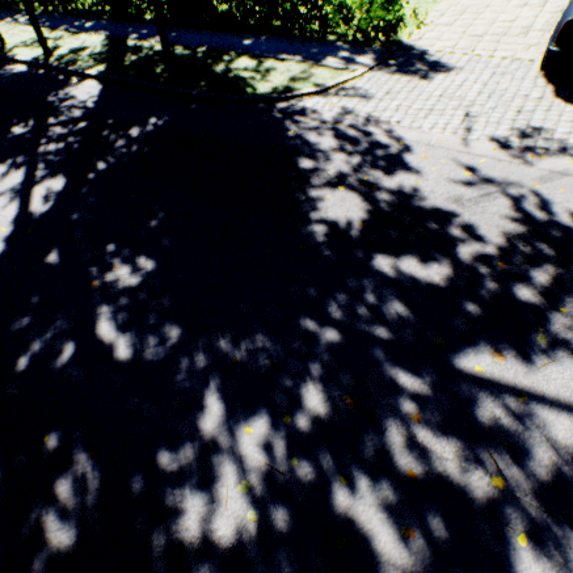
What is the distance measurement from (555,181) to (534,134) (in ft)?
3.76

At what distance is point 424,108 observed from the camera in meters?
7.38

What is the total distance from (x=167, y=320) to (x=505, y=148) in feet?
17.8

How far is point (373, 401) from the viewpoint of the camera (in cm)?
404

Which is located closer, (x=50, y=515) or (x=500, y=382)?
(x=50, y=515)

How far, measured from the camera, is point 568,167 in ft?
20.1

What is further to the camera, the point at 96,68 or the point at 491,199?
the point at 96,68

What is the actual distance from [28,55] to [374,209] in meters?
11.1

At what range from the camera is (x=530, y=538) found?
11.1ft

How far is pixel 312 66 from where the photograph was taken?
8703 mm

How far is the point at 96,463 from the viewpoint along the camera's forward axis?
12.1 ft

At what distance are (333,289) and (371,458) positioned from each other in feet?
6.04

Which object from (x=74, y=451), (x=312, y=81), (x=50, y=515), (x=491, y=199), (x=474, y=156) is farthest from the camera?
(x=312, y=81)

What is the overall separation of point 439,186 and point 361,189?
1038 millimetres

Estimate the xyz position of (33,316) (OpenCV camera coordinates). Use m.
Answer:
(-3.09, 0.37, 4.79)

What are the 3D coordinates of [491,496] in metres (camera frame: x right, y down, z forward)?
(1.53, 1.59, 3.55)

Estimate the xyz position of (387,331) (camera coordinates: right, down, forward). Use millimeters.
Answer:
(1008, 446, 4520)

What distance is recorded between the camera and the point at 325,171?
6.38 m

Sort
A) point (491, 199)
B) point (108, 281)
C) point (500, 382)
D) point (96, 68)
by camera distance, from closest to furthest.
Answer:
point (500, 382) → point (108, 281) → point (491, 199) → point (96, 68)

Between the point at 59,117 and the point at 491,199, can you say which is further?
the point at 59,117

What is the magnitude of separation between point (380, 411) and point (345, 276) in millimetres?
1622

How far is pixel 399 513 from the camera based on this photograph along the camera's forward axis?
346 cm

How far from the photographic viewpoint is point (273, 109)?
776cm
